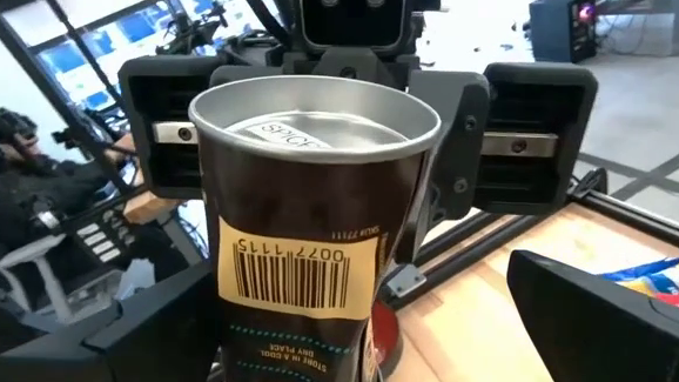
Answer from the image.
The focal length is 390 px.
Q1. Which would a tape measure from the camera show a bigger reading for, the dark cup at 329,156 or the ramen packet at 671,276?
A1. The ramen packet

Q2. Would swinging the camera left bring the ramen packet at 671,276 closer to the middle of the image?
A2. No

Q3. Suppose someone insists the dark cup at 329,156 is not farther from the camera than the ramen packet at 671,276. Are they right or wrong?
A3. Right

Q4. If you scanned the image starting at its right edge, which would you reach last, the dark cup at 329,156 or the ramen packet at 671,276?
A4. The dark cup

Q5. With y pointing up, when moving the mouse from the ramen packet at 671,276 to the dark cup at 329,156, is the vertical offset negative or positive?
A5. Positive

